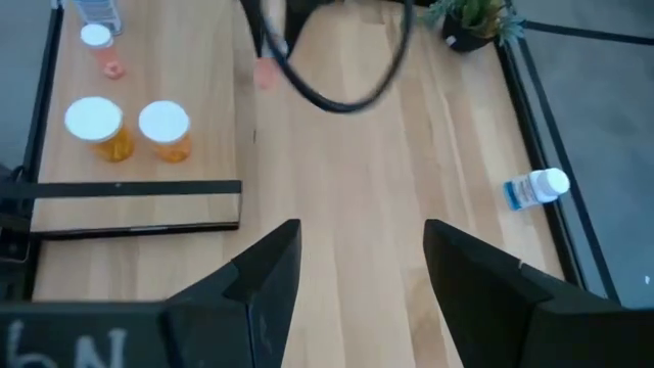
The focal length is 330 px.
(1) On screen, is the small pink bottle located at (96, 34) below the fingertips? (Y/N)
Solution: N
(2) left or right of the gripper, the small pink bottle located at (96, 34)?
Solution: left
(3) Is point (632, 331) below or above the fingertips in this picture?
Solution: below
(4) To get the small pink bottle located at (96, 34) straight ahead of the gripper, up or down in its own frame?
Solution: up
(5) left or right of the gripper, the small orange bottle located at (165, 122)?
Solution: left
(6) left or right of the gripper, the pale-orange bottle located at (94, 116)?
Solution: left
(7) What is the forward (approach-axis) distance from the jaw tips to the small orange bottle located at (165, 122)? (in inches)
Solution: 8.8 inches
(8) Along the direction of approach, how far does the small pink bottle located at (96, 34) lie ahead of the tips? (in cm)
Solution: 26.9 centimetres
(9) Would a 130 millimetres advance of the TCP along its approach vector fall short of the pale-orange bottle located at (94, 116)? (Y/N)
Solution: Y
